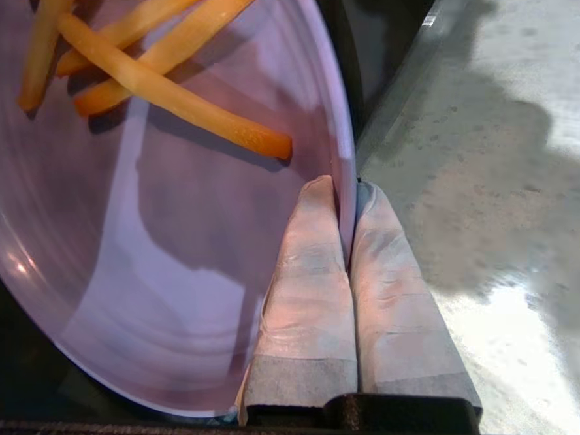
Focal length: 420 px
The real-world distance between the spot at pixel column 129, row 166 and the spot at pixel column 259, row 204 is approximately seven centimetres.
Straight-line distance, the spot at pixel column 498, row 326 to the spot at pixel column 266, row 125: thirteen centimetres.
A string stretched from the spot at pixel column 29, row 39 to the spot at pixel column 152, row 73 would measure eight centimetres.
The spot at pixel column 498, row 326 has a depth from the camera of eighteen centimetres.
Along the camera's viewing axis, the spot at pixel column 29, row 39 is eighteen centimetres out.
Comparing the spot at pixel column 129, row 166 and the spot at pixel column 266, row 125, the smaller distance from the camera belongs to the spot at pixel column 266, row 125.
